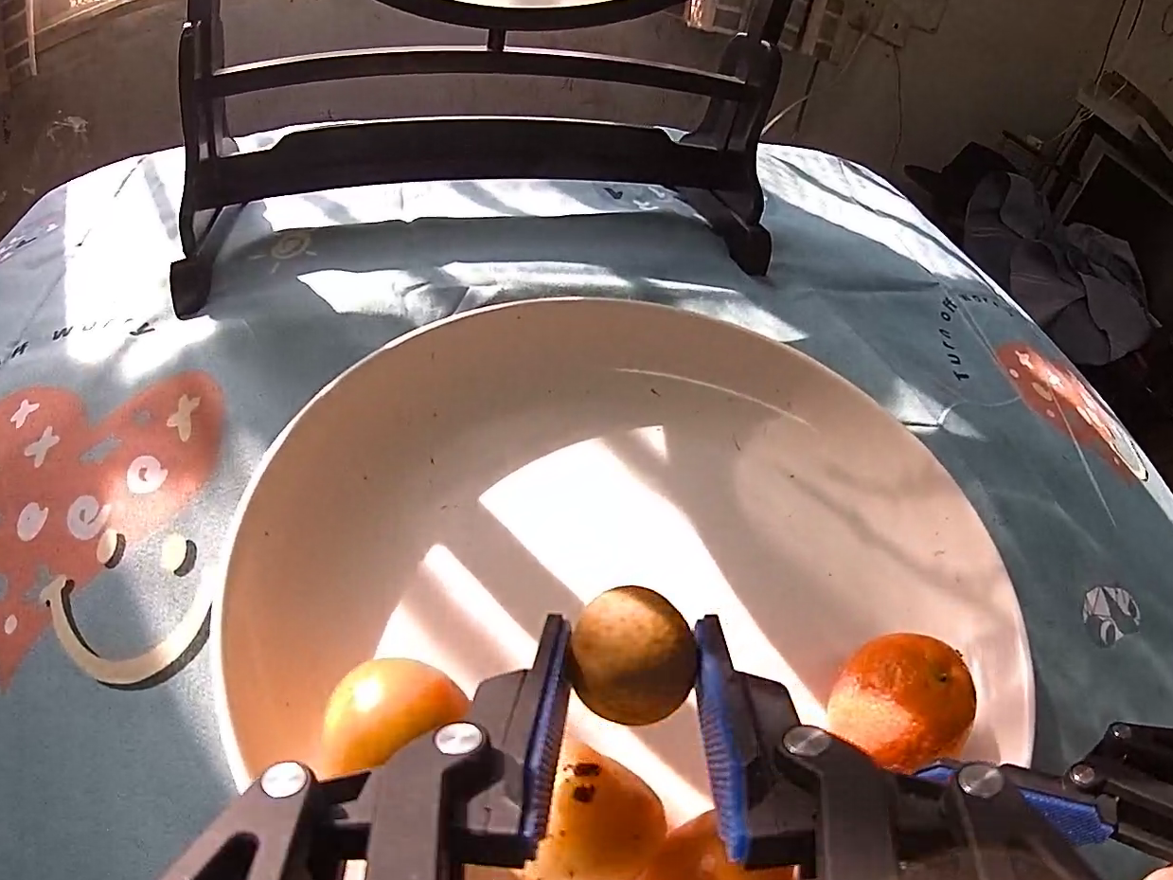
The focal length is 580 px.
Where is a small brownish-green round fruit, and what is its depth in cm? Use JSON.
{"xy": [631, 669], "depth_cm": 10.4}
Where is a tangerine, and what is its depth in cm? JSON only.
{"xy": [903, 700], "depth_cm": 13.5}
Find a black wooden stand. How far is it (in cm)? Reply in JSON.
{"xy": [478, 164], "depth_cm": 30.4}
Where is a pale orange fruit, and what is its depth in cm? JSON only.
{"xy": [388, 715], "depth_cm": 10.6}
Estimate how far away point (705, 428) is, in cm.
23.5
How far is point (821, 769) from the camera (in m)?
0.070
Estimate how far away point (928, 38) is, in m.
0.835
